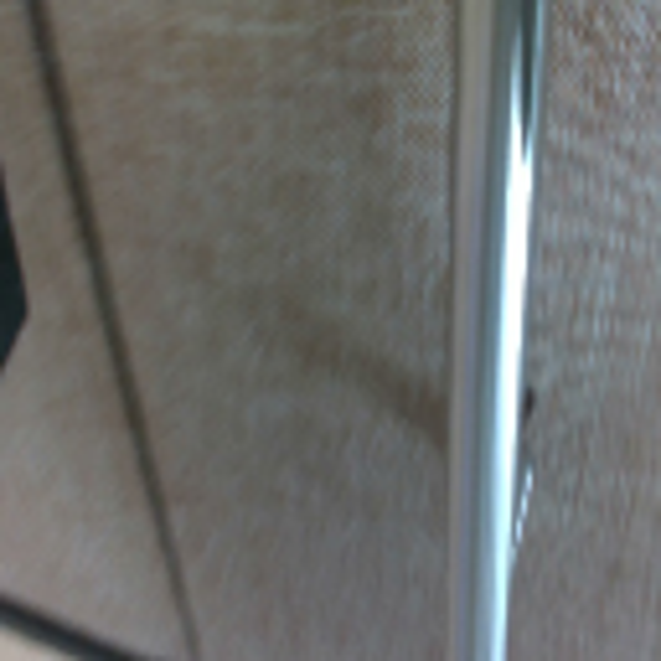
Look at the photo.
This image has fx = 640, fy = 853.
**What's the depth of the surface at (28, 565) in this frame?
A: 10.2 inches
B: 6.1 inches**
A: 10.2 inches

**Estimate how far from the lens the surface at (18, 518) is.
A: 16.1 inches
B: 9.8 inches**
B: 9.8 inches

